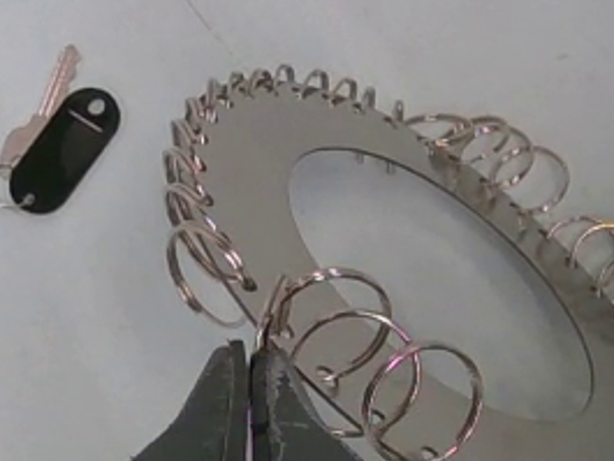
Q1. Compared with point column 425, row 3, is point column 503, row 337 closer to the camera? (yes/no)
A1. Yes.

Q2. Based on this photo, what's the distance between point column 415, row 163 and point column 503, row 337? [inches]
A2. ~2.3 in.

Q3. I need the actual distance from point column 425, row 3 to point column 355, row 302, not the on-screen one. [inches]
A3. ~4.1 in.

Q4. How far off is point column 554, row 408 from whoever took this picture? [inches]
A4. ~10.0 in.

Q5. camera to point column 446, row 195 distance pls
[inches]
A5. ~11.0 in.

Q6. Distance of point column 490, row 144 from the lens? [inches]
A6. ~11.1 in.

Q7. Q: distance between point column 446, row 195 and point column 554, row 408? [inches]
A7. ~2.8 in.

